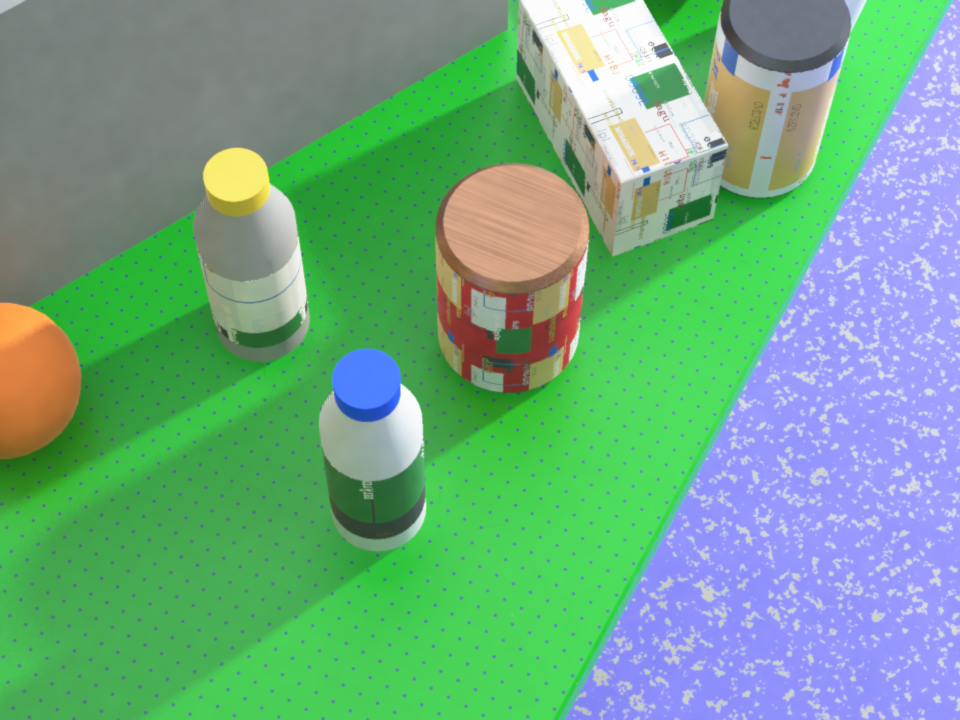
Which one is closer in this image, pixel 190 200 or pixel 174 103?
pixel 174 103

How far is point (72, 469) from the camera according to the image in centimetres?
99.2

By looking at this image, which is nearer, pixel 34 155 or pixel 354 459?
pixel 354 459

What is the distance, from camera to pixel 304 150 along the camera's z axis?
108.6 centimetres

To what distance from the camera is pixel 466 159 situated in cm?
108.4

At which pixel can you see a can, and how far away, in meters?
(774,88), 0.981 meters

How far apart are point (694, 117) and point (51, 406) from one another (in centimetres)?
35.8

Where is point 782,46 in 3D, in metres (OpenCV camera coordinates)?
(0.150, -0.156, 0.970)

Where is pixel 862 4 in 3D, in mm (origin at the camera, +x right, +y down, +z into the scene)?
(208, -193, 1061)

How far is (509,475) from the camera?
992mm

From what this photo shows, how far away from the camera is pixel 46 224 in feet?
3.25

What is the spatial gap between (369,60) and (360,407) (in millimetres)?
278

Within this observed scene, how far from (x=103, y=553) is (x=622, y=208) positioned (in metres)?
0.32

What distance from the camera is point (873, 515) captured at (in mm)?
1867

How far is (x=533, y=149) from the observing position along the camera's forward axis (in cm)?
108.7

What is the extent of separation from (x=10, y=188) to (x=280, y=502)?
0.20 meters

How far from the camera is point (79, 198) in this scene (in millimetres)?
992

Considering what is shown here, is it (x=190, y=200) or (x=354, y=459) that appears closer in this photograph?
(x=354, y=459)
